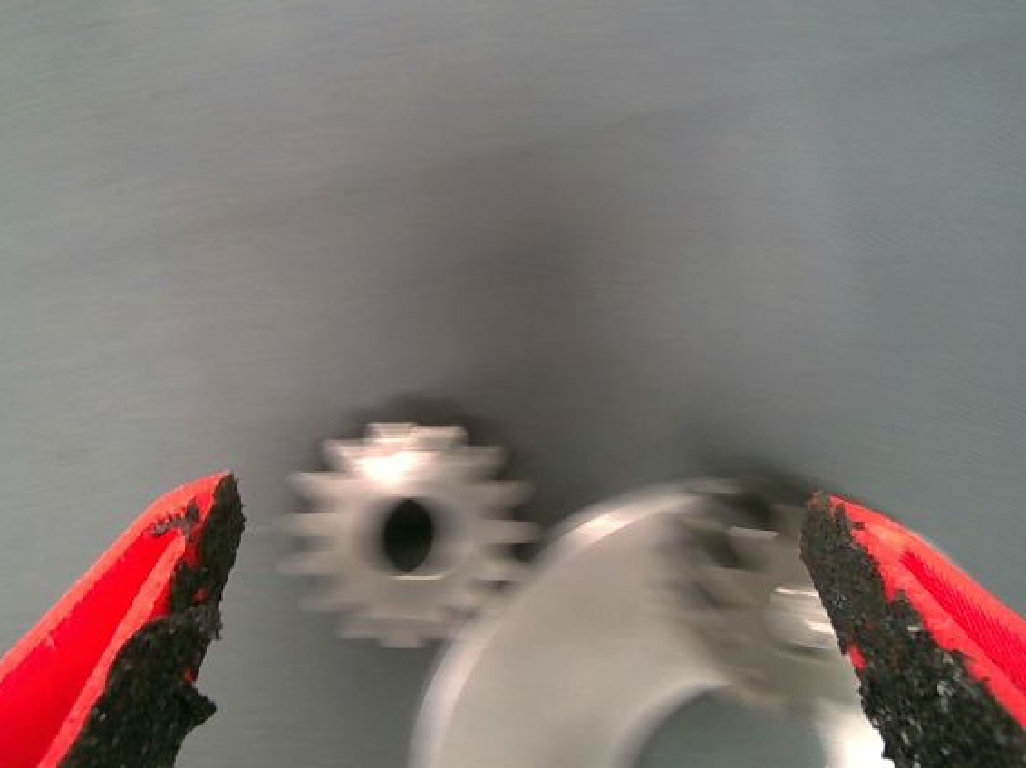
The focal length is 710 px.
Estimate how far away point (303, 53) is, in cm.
14.6
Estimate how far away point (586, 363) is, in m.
0.157
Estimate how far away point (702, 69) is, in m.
0.152
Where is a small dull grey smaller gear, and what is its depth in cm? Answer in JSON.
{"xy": [435, 509], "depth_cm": 14.9}
